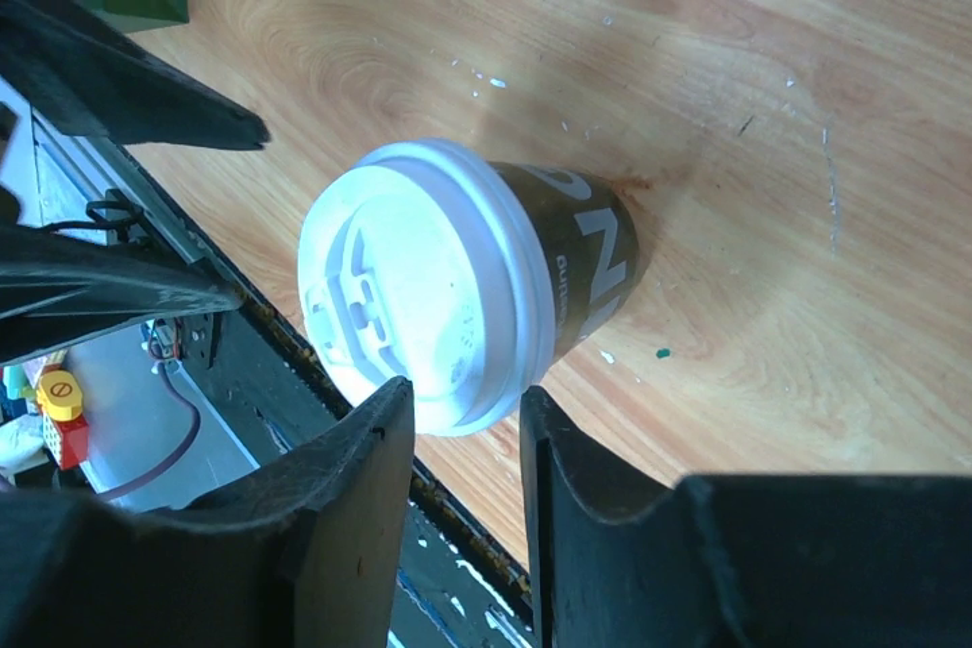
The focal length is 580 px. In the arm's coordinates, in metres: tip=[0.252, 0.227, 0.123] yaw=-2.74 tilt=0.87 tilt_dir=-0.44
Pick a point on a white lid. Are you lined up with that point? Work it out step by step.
White lid: at (424, 289)
Where the gripper would land if lowered straight down: (468, 389)
Error right in the image ~ -0.016 m
Error up in the image ~ 0.024 m
Image right, in the arm's axes = (cos(yaw), sin(yaw)) = (cos(-2.74), sin(-2.74)) = (-0.920, -0.391)
Image up, in the arm's axes = (-sin(yaw), cos(yaw)) = (0.391, -0.920)
Move = error right * image right + error up * image up = -0.016 * (-0.920, -0.391) + 0.024 * (0.391, -0.920) = (0.024, -0.016) m
New position = tip + move = (0.252, 0.227) + (0.024, -0.016) = (0.276, 0.211) m
Distance to move = sqrt(0.024**2 + (-0.016)**2) = 0.029 m
Lined up (within 0.02 m)? 0.029 >= 0.02, so no
